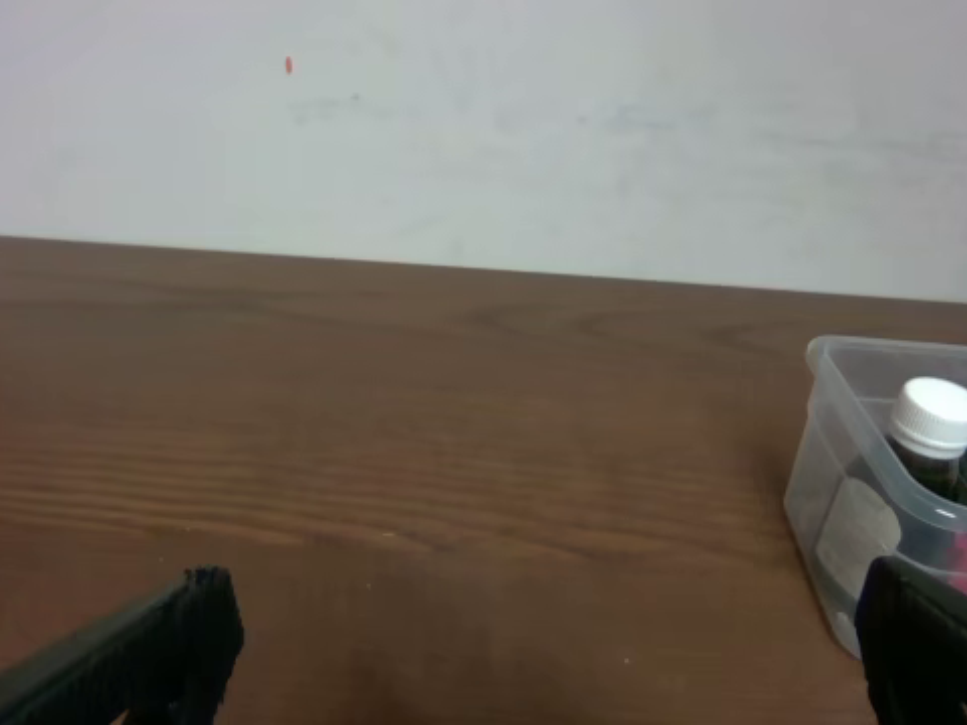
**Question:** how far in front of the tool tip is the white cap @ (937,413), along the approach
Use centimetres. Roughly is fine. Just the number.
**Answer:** 15

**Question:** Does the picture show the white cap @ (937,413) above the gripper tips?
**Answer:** yes

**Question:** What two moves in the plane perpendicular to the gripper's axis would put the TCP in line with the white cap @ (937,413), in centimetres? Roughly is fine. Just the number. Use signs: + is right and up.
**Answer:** [16, -6]

